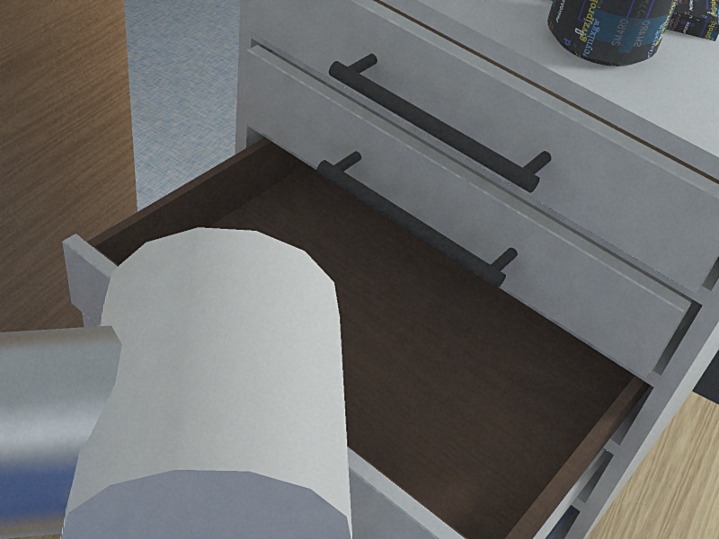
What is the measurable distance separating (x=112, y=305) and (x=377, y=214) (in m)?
0.484

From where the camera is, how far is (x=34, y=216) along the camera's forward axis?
1.134m

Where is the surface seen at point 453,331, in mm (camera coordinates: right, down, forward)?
(76, 51, 733)

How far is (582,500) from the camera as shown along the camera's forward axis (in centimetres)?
74.1

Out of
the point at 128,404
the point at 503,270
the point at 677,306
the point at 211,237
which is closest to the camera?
the point at 128,404

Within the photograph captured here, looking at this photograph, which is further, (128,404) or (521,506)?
(521,506)

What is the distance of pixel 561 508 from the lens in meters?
0.677

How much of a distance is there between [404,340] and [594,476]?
203mm

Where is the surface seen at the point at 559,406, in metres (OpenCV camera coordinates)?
(0.153, 0.105, 0.694)

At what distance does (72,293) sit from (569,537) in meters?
0.460

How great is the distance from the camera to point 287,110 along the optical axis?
2.339 feet

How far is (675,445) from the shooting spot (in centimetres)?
91.9

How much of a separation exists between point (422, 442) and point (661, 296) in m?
0.199

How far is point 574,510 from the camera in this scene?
0.831 meters

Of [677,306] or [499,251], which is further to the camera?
[499,251]

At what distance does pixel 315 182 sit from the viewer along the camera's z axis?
2.760ft

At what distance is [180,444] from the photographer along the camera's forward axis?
0.290 meters

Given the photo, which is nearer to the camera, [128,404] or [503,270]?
[128,404]

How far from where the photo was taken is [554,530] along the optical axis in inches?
29.82

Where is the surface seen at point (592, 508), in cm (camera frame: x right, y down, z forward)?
(19.0, 19.5, 73.6)

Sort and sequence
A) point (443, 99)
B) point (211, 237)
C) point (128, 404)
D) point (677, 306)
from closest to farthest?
1. point (128, 404)
2. point (211, 237)
3. point (677, 306)
4. point (443, 99)

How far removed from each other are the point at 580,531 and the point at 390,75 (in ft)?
1.359

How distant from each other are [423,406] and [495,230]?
145 millimetres
